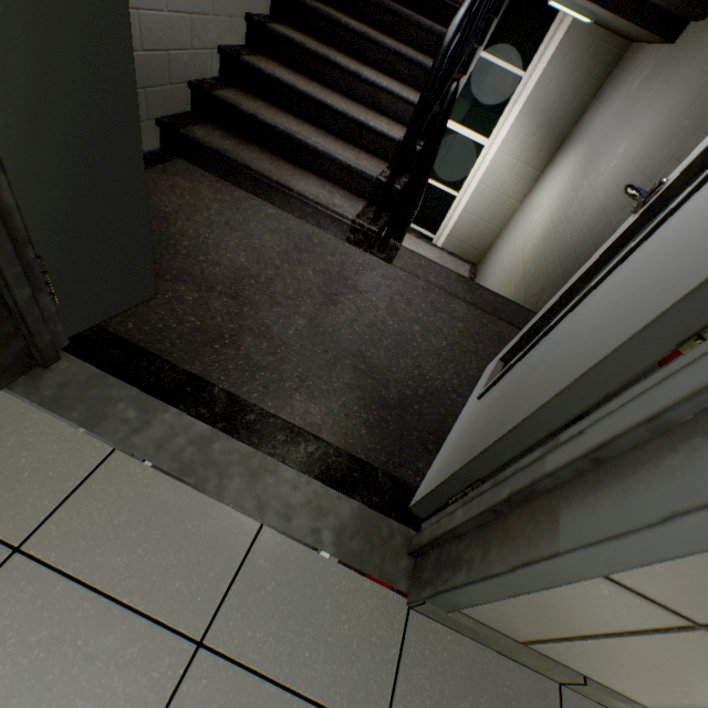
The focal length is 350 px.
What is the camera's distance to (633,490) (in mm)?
541

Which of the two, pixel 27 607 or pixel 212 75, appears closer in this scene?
pixel 27 607

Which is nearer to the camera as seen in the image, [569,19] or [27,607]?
[27,607]

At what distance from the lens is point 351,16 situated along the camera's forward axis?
2.72m

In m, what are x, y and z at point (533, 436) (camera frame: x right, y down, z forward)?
(0.41, 0.19, 0.81)

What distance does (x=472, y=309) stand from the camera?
2.25 meters

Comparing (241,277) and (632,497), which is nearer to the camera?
(632,497)

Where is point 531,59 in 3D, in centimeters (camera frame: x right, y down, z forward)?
(243, -403, 484)

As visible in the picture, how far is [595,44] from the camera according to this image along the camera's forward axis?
14.5 feet

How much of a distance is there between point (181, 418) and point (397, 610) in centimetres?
90

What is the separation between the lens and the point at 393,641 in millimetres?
987

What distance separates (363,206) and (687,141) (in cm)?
213

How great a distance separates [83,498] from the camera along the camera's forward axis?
3.18 ft

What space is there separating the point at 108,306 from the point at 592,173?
14.1ft

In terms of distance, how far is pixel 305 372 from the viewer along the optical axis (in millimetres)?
1493

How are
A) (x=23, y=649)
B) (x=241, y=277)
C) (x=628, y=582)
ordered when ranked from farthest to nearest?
(x=241, y=277)
(x=23, y=649)
(x=628, y=582)

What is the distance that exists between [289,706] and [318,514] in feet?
1.44

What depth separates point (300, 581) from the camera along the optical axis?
1007 mm

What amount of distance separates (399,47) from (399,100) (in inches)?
17.0

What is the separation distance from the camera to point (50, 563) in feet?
2.83

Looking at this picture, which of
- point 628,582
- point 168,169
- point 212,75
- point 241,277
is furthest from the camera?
point 212,75

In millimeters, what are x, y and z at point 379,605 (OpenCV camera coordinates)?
(76, 734, 1032)

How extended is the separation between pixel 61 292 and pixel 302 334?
33.9 inches
